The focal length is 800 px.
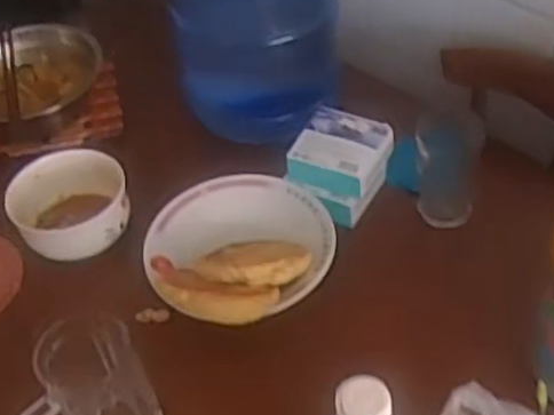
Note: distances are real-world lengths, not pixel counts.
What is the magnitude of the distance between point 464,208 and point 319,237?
17.4 centimetres

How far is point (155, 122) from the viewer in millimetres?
1623

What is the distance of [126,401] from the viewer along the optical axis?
0.730m

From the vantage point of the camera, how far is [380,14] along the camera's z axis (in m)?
1.230

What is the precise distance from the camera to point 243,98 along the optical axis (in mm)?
1050

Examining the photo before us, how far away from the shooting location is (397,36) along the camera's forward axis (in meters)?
1.223

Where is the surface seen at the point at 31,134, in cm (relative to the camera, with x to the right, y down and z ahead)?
(-31.3, -9.3, 105.5)

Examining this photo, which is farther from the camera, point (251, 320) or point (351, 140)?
point (351, 140)

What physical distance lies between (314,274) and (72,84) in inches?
20.51

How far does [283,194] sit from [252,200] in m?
0.036

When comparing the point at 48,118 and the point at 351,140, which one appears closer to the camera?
the point at 351,140

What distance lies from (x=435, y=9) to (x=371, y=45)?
0.161m

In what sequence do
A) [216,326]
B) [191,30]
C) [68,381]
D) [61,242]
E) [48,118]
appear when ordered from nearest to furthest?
[68,381], [216,326], [61,242], [191,30], [48,118]

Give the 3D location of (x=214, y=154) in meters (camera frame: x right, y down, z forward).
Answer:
(-0.124, -0.105, 1.615)

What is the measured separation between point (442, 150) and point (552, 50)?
0.267m

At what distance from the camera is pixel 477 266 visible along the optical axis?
89.8 centimetres

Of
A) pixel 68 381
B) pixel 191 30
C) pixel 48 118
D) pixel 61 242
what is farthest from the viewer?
pixel 48 118

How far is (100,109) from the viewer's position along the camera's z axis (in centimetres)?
116.6

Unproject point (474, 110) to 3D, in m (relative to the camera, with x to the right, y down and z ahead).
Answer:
(0.267, -0.132, 1.071)

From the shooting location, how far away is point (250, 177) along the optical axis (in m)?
0.972

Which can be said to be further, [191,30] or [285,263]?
[191,30]

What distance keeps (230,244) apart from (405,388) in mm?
254

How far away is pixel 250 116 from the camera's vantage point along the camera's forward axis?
106.2cm
